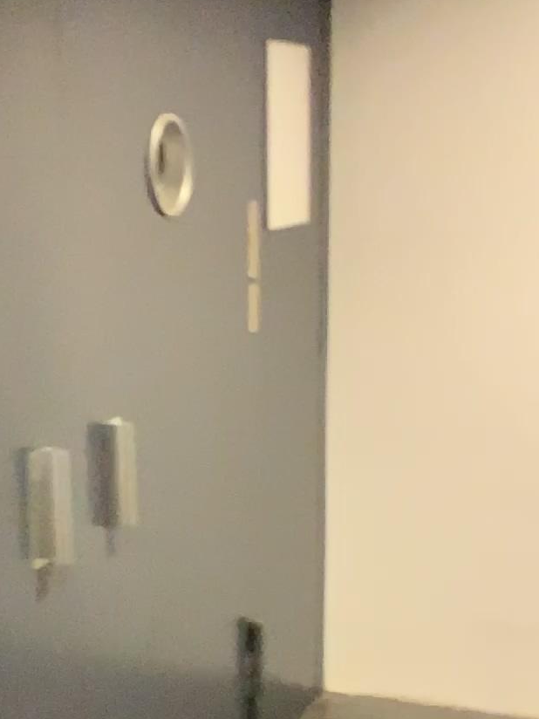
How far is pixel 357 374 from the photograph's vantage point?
3.84m

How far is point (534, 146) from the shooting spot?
364 cm

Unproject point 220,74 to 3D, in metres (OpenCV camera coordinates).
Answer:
(-0.11, -0.61, 3.05)

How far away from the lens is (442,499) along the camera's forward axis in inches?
152

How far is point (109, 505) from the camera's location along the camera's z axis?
2.55m

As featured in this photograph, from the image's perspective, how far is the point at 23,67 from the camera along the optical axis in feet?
7.30

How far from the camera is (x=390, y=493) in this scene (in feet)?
12.8

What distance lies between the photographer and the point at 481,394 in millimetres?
3783

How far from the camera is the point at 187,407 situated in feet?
9.67

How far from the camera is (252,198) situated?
3286mm
